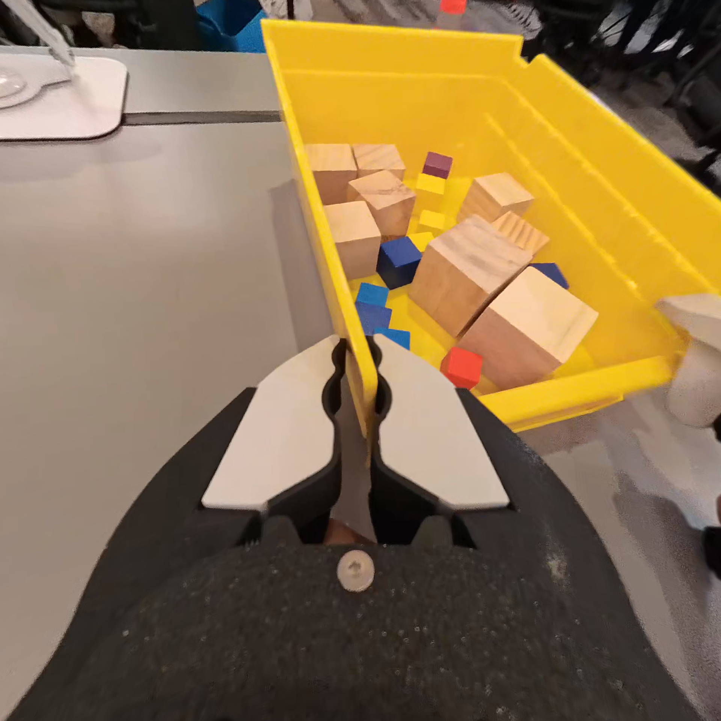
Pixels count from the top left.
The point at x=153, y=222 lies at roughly 0.246 meters from the camera.
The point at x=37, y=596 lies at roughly 0.134 meters from the camera.
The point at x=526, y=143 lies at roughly 0.255 meters from the camera.
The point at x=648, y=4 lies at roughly 2.214 meters from the camera.
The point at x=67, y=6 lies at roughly 1.020 meters from the camera.
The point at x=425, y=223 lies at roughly 0.259 meters from the camera.
